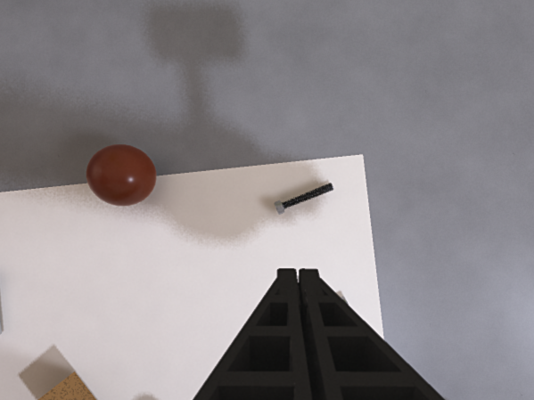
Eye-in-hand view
Operator: How far back from the lens is the ball at <121, 175>?
[a] 166mm [b] 80mm
Robot: a
Operator: From the camera, how far is the bolt at <302, 198>?
[a] 92mm [b] 190mm
Robot: b
Operator: what is distance of the surface at <457, 263> to the camera
[a] 115mm [b] 70mm [c] 189mm [d] 43mm
Robot: c
